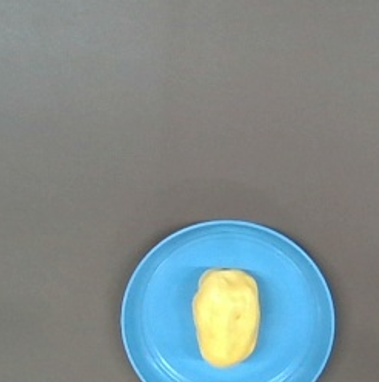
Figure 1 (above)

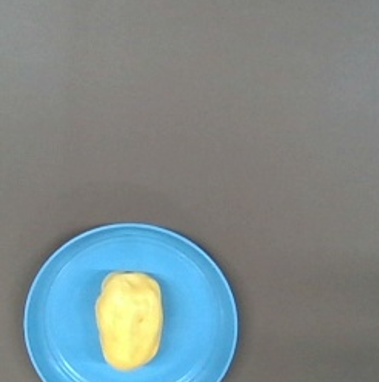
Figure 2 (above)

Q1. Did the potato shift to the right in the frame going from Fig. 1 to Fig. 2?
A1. no

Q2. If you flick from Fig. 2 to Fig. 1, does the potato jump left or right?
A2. right

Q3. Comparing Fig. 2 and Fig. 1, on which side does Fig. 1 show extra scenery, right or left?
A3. left

